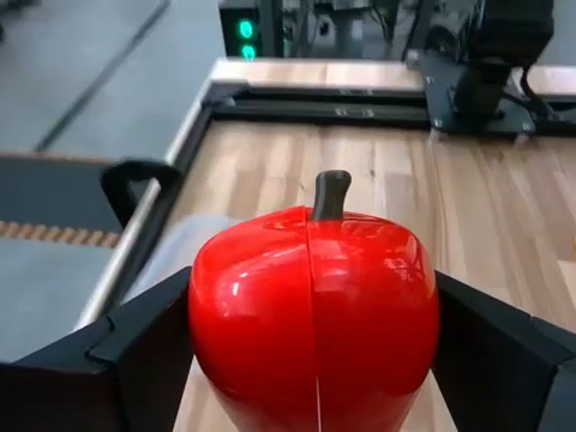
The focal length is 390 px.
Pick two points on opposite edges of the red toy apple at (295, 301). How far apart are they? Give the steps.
Real size ≈ 5.1 cm
Opposite edges: (190, 301), (437, 301)
Apparent size = 437 - 190 = 247 px
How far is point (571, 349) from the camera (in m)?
0.062
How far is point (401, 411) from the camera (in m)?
0.080
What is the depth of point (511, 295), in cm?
35.8
